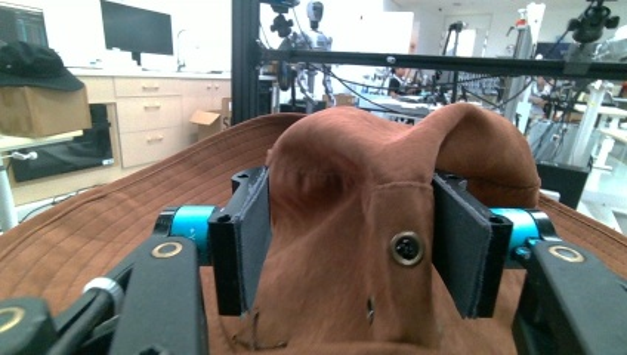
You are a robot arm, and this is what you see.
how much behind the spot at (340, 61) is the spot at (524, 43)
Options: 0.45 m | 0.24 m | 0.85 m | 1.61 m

0.85 m

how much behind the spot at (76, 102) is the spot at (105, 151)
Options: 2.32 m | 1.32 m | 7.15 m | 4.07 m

1.32 m

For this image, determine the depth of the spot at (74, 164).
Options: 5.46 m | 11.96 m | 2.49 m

2.49 m

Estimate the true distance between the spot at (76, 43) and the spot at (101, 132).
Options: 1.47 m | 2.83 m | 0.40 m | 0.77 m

0.77 m

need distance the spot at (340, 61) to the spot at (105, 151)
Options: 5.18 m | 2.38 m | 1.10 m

2.38 m

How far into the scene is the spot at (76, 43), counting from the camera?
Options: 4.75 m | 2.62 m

2.62 m

